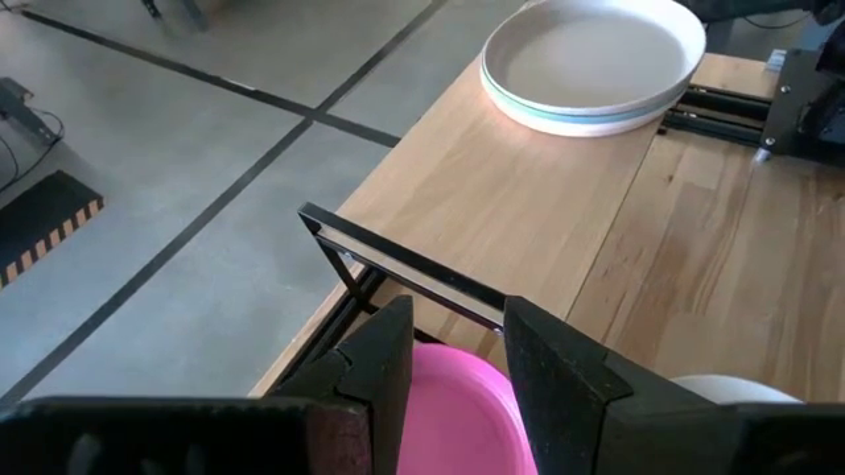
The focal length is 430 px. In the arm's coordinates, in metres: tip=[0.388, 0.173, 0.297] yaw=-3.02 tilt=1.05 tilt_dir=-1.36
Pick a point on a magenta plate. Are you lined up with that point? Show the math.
Magenta plate: at (461, 409)
Going straight down, the gripper lands: below the picture
Gap right in the picture ≈ -0.024 m
Gap up in the picture ≈ 0.074 m
Picture right, in the arm's axes = (cos(yaw), sin(yaw)) = (cos(-3.02), sin(-3.02)) = (-0.993, -0.121)
Picture up, in the arm's axes = (-sin(yaw), cos(yaw)) = (0.121, -0.993)
Move = gap right × picture right + gap up × picture up = -0.024 × (-0.993, -0.121) + 0.074 × (0.121, -0.993) = (0.033, -0.071) m
Goal = tip + move = (0.388, 0.173) + (0.033, -0.071) = (0.421, 0.102) m
Distance to move = √(0.033² + (-0.071)²) = 0.078 m
Lined up (within 0.02 m)? 0.078 ≥ 0.02, so no
